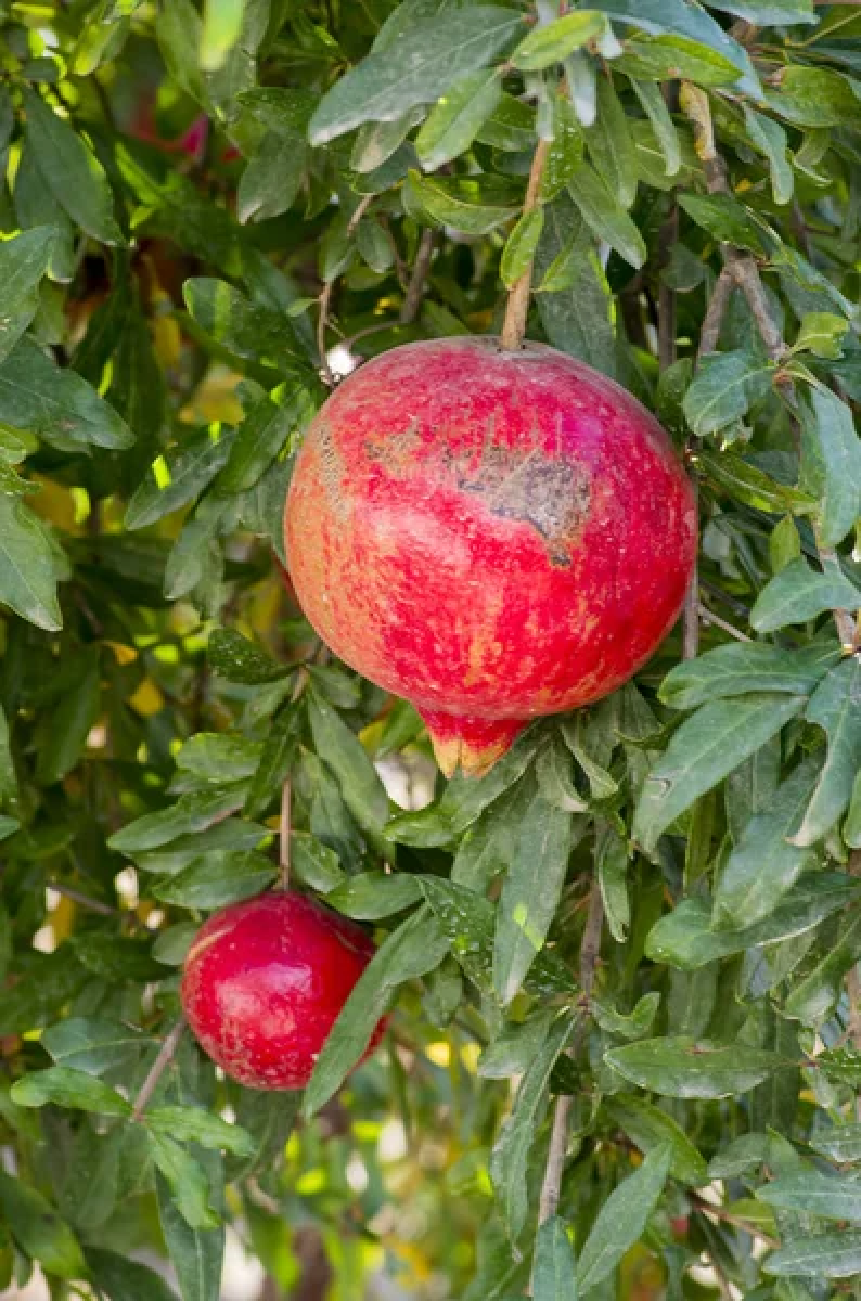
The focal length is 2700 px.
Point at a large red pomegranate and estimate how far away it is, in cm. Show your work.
Position in the image: (486, 534)
Opposite edges: (339, 387), (630, 673)
Span in pixels = √((630 − 339)² + (673 − 387)²) = 408 px
Actual span ≈ 8.7 cm
Depth = focal length × actual span / span in pixels = 2700 × 8.7 / 408 = 57.6 cm
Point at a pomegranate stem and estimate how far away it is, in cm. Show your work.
Position in the image: (525, 280)
Opposite edges: (510, 350), (543, 142)
Span in pixels = √((543 − 510)² + (350 − 142)²) = 211 px
Actual span ≈ 4.6 cm
Depth = focal length × actual span / span in pixels = 2700 × 4.6 / 211 = 58.9 cm
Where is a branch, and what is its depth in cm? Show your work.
Position in the image: (751, 293)
Opposite edges: (686, 85), (855, 645)
Span in pixels = √((855 − 686)² + (645 − 85)²) = 585 px
Actual span ≈ 13.3 cm
Depth = focal length × actual span / span in pixels = 2700 × 13.3 / 585 = 61.4 cm
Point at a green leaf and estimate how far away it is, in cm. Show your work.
Position in the image: (525, 1130)
Opposite edges: (508, 1234), (562, 1015)
Span in pixels = √((562 − 508)² + (1234 − 1015)²) = 226 px
Actual span ≈ 5.4 cm
Depth = focal length × actual span / span in pixels = 2700 × 5.4 / 226 = 64.5 cm
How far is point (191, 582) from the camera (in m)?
0.711
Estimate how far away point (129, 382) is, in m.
0.833
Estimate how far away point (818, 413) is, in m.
0.590
